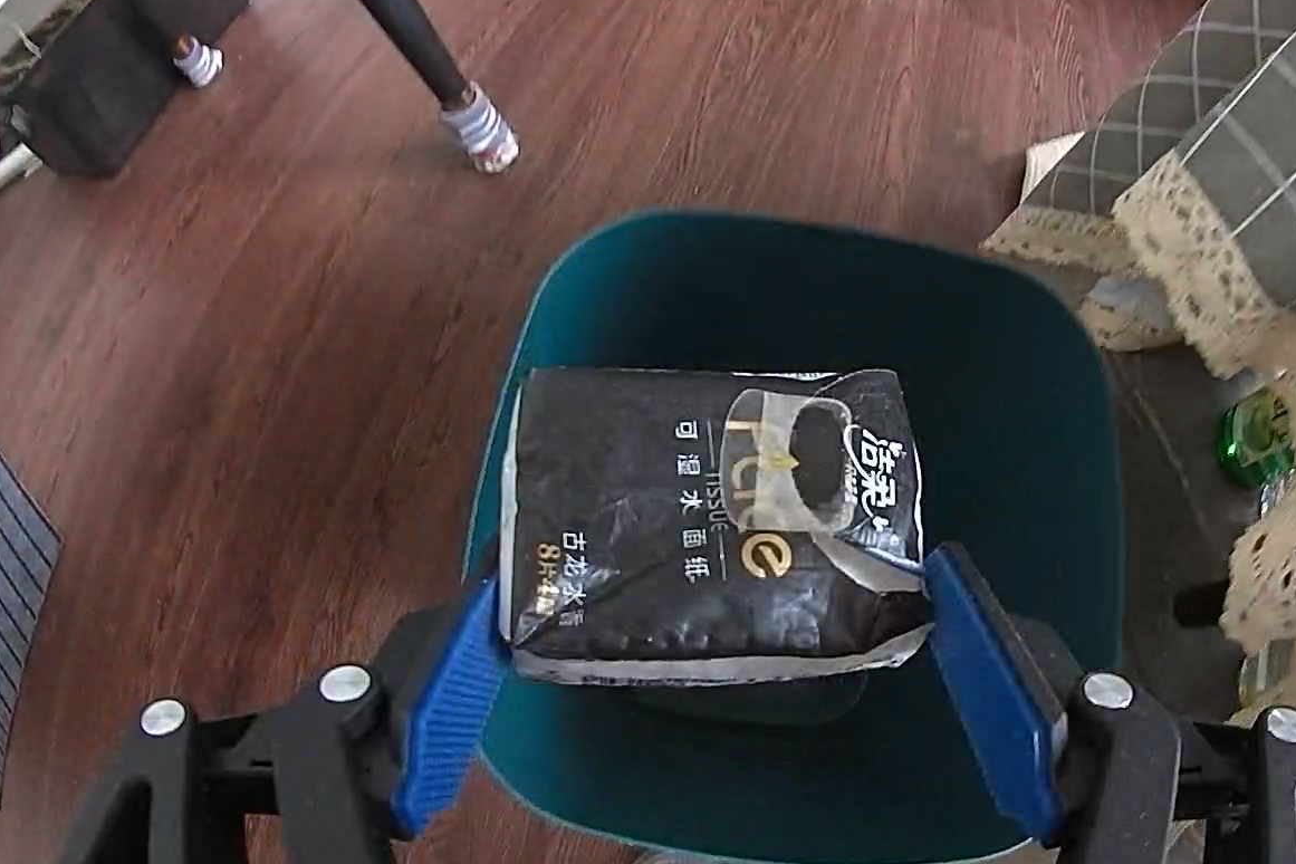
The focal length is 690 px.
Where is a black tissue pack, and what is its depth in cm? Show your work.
Location: (713, 514)
Edge pixels: (501, 524), (921, 529)
Apparent size = √((921 - 501)² + (529 - 524)²) = 420 px
Physical size ≈ 7.0 cm
Distance = focal length × physical size / apparent size = 690 × 7.0 / 420 = 11.5 cm
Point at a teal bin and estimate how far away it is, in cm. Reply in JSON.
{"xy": [1053, 347], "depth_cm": 25.9}
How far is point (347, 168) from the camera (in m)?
0.613
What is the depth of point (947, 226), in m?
0.606
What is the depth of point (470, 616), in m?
0.090
